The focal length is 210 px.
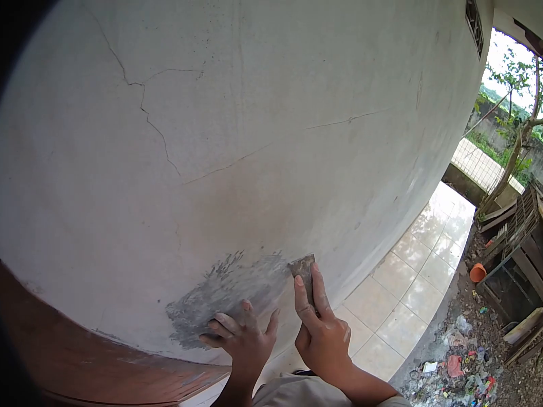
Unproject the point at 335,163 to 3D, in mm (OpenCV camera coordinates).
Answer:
(68, -43, 213)

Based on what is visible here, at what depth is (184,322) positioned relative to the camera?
0.673 feet

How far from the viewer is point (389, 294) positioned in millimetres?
1532

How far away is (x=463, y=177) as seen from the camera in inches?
128.37

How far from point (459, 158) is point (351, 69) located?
18.398 feet

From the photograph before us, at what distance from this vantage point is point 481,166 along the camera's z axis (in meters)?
3.01

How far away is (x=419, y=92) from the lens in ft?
0.79

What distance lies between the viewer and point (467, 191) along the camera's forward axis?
3.11m

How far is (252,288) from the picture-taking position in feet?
0.88

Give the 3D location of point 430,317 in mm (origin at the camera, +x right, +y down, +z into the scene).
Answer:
(1390, 1047, 1259)

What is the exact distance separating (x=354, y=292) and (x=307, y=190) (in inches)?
69.33

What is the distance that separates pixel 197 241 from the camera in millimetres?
148

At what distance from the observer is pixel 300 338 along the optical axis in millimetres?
262

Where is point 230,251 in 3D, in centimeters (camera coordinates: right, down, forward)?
(-3.9, 4.4, 18.7)

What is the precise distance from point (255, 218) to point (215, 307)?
0.14 metres

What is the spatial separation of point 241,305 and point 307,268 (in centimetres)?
11.5
